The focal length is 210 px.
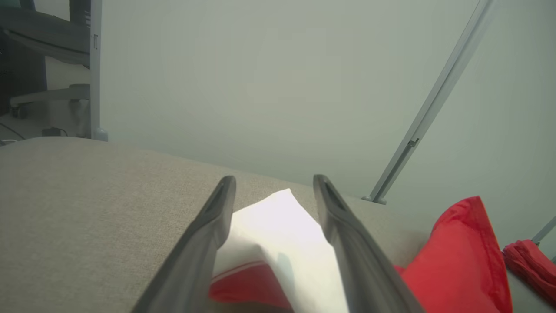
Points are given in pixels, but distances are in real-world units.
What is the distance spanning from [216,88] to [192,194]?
0.398 metres

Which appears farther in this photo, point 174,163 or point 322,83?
point 322,83

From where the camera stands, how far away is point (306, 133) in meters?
0.699

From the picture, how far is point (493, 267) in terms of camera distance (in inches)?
10.84

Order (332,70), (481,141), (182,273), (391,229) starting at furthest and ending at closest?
(481,141)
(332,70)
(391,229)
(182,273)

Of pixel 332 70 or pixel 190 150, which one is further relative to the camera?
pixel 190 150

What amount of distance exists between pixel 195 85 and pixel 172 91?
0.068 meters

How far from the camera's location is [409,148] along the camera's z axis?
2.484 feet

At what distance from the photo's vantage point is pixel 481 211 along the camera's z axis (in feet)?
1.064

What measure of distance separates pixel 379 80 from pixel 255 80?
0.372 metres

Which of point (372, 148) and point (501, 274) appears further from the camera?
point (372, 148)

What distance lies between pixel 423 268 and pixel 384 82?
563 millimetres

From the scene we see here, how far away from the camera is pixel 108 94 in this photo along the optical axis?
0.598 meters

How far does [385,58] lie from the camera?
0.620 m

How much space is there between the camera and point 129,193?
0.882 feet

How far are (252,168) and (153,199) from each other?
1.537 feet

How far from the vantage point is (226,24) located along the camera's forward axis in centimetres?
55.3

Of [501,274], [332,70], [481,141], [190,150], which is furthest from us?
[481,141]

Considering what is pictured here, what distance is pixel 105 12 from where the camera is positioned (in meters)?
0.516

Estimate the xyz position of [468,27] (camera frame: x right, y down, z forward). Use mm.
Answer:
(554, -361, 596)

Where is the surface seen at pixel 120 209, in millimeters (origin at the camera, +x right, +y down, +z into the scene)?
(-177, 66, 240)

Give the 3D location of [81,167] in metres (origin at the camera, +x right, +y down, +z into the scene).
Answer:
(-0.275, 0.022, 0.294)

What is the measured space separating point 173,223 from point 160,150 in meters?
0.511
